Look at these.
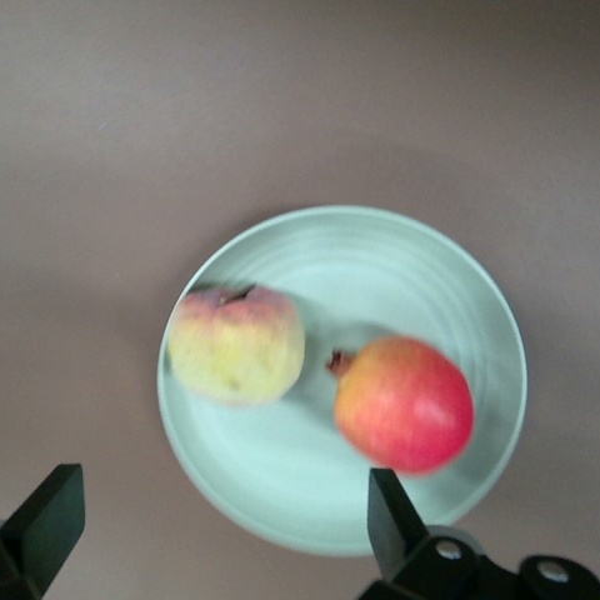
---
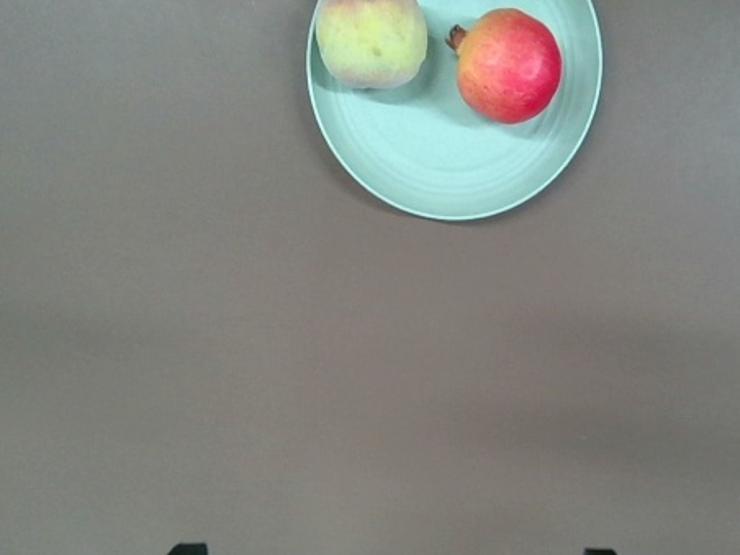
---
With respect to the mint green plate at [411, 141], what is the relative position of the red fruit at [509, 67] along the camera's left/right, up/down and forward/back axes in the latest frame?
Right 7.2cm; up 2.8cm; back 7.8cm.
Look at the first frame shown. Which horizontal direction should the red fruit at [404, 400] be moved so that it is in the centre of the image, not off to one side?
Left.
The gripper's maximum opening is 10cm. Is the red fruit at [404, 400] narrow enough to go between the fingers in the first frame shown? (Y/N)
Y.
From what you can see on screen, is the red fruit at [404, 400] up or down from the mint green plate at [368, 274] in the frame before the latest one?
Down.
